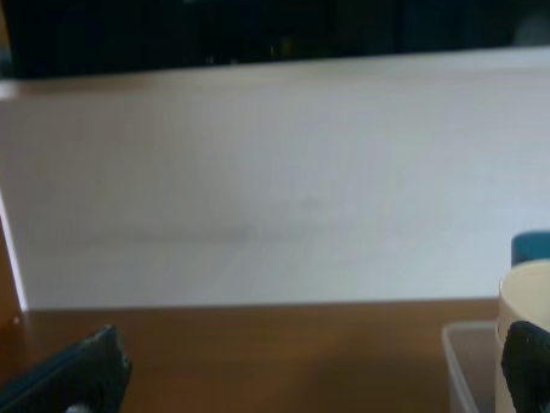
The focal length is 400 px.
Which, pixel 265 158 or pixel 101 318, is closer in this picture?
pixel 265 158

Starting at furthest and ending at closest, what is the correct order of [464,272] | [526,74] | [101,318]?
[101,318] > [464,272] > [526,74]

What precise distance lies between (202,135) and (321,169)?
193 millimetres

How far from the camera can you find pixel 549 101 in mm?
543

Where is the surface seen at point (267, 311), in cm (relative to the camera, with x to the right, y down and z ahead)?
(-1.0, 17.2, 65.1)

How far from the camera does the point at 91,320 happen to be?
68.4cm

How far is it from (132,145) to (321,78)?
314mm

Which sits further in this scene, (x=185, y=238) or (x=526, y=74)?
(x=185, y=238)

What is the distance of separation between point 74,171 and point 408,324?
1.901 ft

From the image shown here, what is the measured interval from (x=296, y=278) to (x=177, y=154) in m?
0.279

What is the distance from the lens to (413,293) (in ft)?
2.105

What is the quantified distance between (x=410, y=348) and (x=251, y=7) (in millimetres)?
586

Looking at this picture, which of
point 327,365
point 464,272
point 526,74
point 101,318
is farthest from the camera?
point 101,318

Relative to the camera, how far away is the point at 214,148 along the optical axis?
2.080ft

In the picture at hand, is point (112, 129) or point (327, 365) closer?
point (327, 365)

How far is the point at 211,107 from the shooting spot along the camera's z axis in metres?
0.619

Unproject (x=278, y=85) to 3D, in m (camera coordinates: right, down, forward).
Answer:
(0.007, -0.182, 0.597)

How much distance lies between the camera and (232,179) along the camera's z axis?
641 mm

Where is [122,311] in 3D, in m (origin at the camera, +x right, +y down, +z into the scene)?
(-0.258, 0.179, 0.702)

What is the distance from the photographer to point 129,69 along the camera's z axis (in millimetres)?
718

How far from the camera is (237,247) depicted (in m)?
0.666

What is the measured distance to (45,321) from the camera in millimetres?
697

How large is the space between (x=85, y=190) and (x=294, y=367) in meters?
0.444
